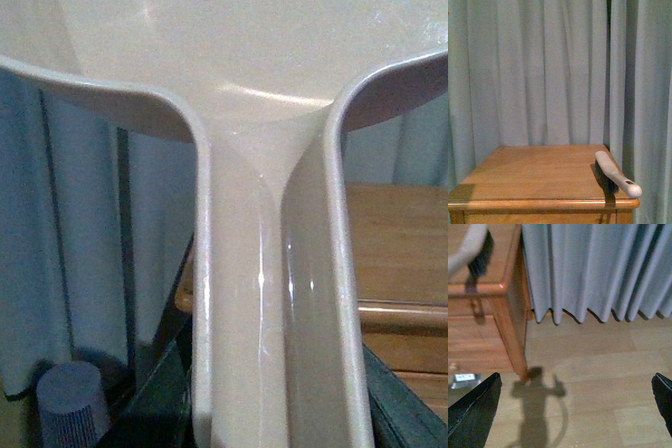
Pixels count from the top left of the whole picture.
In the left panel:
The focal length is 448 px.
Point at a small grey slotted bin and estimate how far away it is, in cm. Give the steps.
Location: (73, 416)
Endpoints: (40, 425), (108, 416)
Apparent size = sqrt((108 - 40)^2 + (425 - 416)^2) = 69 px
Physical size ≈ 11.9 cm
Depth = focal length * physical size / apparent size = 448 * 11.9 / 69 = 77.3 cm
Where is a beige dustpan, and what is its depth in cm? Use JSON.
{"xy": [235, 48], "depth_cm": 17.3}
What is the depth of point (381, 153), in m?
0.852
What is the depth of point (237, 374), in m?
0.082
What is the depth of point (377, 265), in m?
0.557
